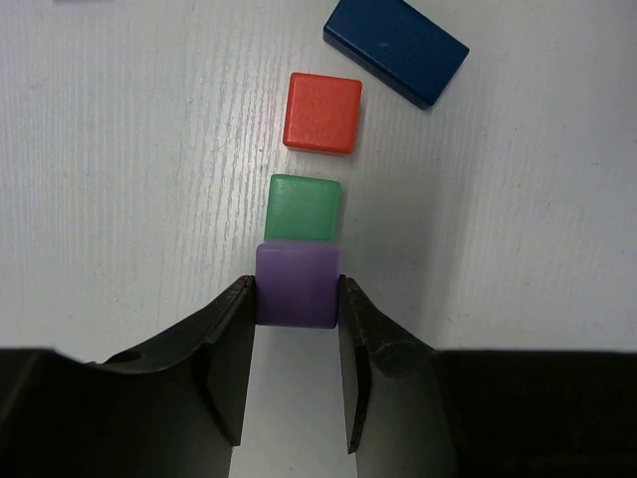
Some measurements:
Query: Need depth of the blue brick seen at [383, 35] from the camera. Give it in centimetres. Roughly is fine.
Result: 17 cm.
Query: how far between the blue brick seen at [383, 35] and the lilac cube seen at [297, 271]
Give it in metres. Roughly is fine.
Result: 0.11 m.
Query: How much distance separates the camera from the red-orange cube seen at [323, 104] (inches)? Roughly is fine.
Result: 6 in.
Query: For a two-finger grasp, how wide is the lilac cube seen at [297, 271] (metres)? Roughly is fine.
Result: 0.03 m.
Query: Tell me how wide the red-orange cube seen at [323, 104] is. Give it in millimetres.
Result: 30 mm.
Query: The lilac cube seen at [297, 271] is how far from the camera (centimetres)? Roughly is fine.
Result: 14 cm.
